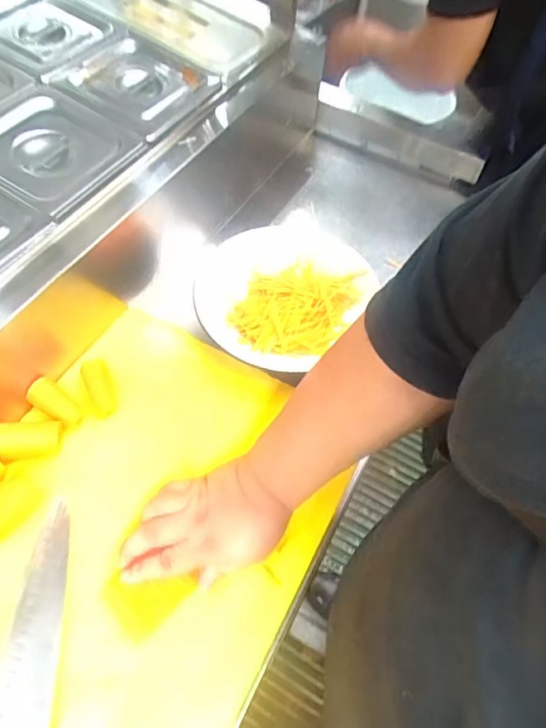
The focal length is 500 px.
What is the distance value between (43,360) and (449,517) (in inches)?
19.37

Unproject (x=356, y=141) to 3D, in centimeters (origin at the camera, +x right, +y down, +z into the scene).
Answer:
(16.6, -44.1, 98.9)

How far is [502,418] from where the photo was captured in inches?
8.40

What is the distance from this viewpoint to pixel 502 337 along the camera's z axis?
22.4cm

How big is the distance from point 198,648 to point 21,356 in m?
0.37

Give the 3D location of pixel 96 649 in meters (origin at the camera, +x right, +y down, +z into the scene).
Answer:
(-0.161, 0.260, 0.455)

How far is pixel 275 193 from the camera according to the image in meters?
0.93

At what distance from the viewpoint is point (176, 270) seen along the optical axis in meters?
0.85

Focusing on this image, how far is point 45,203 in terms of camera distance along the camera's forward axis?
55.1 centimetres

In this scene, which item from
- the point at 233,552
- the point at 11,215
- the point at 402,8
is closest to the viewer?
the point at 233,552

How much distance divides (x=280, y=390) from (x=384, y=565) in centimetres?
30.9

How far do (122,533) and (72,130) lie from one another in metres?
0.49

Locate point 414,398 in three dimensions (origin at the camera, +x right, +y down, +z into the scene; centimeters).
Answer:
(10.8, 2.6, 38.2)

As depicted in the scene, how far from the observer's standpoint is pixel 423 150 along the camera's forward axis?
3.085 feet

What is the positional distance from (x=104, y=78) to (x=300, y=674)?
1280 mm

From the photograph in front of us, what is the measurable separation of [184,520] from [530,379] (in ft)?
1.17

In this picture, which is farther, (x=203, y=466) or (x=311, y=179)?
(x=311, y=179)

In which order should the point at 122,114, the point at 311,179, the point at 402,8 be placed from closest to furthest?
1. the point at 122,114
2. the point at 311,179
3. the point at 402,8

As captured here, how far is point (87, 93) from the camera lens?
2.208 feet

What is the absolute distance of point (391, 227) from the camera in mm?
834

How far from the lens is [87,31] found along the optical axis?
2.481ft

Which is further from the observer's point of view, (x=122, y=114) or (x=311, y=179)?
(x=311, y=179)

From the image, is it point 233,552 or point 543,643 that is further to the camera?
point 233,552
